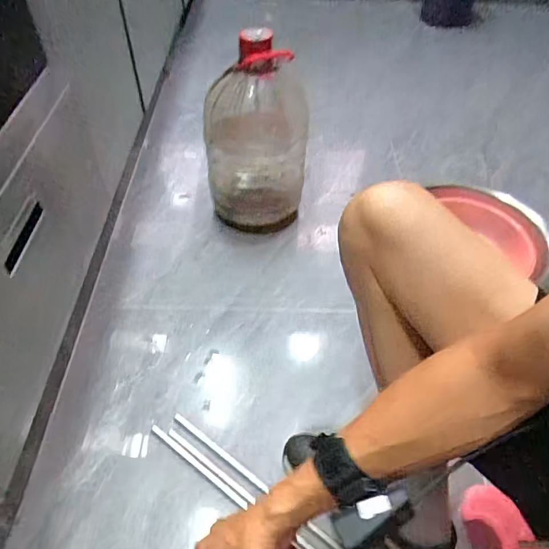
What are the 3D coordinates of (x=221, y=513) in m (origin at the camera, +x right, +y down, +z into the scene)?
(-0.082, 0.368, 0.676)

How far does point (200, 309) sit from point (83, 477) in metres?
0.361

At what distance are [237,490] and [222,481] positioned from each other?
0.027 m

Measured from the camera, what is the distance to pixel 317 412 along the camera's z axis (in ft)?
2.565

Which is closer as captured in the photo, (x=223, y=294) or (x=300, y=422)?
(x=300, y=422)

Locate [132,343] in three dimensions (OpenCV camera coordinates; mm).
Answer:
(-283, 138, 877)

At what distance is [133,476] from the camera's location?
0.707 m

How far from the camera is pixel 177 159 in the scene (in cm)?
132.3

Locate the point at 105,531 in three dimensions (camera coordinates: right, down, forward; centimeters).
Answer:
(-25.2, 38.2, 65.6)

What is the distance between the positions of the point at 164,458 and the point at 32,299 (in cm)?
49.2

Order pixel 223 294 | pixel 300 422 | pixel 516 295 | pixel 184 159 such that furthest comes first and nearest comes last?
pixel 184 159, pixel 223 294, pixel 300 422, pixel 516 295

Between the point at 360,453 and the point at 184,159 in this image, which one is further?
the point at 184,159

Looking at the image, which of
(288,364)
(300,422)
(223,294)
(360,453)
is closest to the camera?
(360,453)

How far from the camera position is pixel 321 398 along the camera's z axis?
2.623 feet

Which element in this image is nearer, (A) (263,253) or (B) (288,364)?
(B) (288,364)

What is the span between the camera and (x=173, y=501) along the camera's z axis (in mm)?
686

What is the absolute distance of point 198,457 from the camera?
725 millimetres

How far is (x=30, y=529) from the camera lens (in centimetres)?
64.5

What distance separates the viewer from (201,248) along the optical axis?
99.1 centimetres

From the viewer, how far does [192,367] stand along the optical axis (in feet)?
2.745

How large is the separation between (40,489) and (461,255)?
69.9 cm

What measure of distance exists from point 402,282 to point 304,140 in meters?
0.634

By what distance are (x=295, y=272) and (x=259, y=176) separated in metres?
0.233
